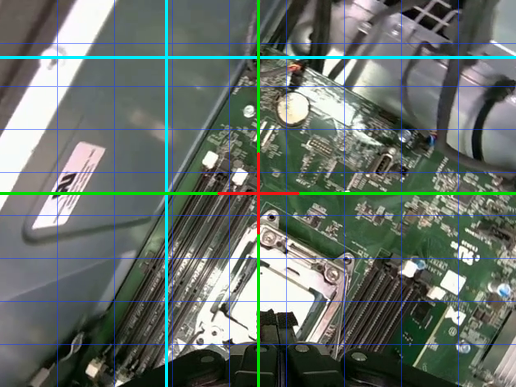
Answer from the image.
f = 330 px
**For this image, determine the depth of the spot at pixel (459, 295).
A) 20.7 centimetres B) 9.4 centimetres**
A) 20.7 centimetres

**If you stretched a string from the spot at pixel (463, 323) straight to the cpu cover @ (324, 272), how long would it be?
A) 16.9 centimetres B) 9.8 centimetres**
B) 9.8 centimetres

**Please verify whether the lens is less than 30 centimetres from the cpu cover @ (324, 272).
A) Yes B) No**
A) Yes

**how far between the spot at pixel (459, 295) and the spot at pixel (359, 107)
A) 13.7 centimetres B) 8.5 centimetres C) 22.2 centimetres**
A) 13.7 centimetres

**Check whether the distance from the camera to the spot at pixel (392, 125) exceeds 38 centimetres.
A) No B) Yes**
A) No

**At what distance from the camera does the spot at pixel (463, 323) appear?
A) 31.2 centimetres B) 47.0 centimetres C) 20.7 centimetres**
C) 20.7 centimetres

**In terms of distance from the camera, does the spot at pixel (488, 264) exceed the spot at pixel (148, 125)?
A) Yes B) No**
A) Yes

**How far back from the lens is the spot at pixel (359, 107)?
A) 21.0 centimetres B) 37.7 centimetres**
A) 21.0 centimetres

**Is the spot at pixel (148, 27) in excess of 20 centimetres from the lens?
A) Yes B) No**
B) No

